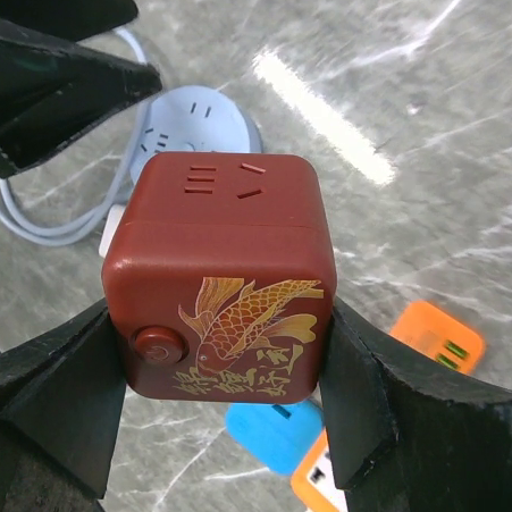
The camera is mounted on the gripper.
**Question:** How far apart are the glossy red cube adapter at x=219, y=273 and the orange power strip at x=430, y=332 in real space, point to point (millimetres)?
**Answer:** My estimate is 214 mm.

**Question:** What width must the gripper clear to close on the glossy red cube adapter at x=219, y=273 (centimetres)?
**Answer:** Probably around 5.4 cm.

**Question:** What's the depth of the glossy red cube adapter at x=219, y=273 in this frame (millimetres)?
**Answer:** It's 102 mm away.

